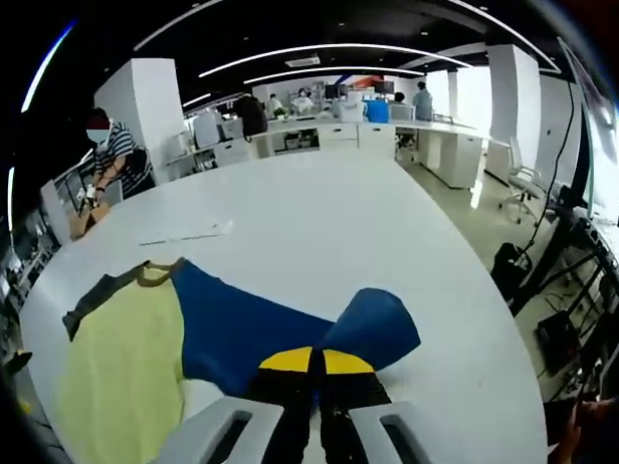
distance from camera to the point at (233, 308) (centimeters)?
The depth is 24.1 cm.

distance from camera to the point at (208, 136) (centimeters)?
The depth is 209.5 cm.

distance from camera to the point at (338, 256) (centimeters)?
The depth is 31.7 cm.

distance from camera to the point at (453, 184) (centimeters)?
The depth is 220.5 cm.

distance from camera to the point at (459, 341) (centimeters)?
The depth is 16.3 cm.

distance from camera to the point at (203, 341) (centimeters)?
The depth is 19.4 cm.

